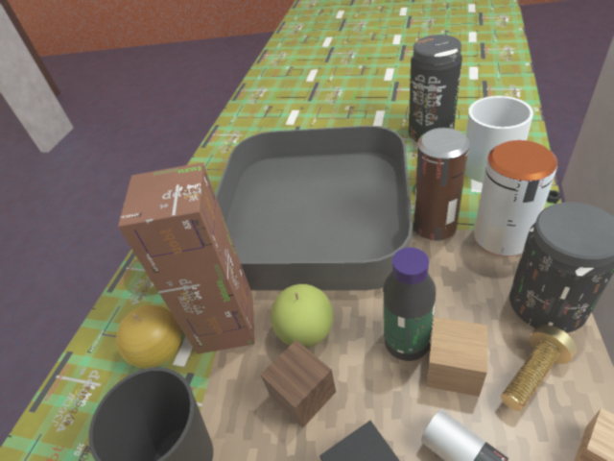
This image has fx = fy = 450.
Question: Now determine: the can near (x=439, y=182) or the jar near (x=434, y=84), which is farther from the camera?
Answer: The jar is the farther one.

Question: Compute the norm of the vector from the bolt near (x=538, y=364) to the spot at pixel (x=382, y=445).
Answer: The distance is about 16.3cm.

Question: Need depth of the bolt near (x=538, y=364) from the camera.
Answer: Estimated at 40.0cm.

Question: How far back is the spot at pixel (x=586, y=330) relative to the spot at pixel (x=425, y=436), as seen by the camera?
Answer: Just about 7.2cm.

Question: Can you tell how far the cube near (x=299, y=382) is from the camera?
Answer: Roughly 39.9cm from the viewpoint.

Question: In this picture, how far from the camera is the spot at pixel (x=544, y=418)?
Answer: It's 39.4cm away.

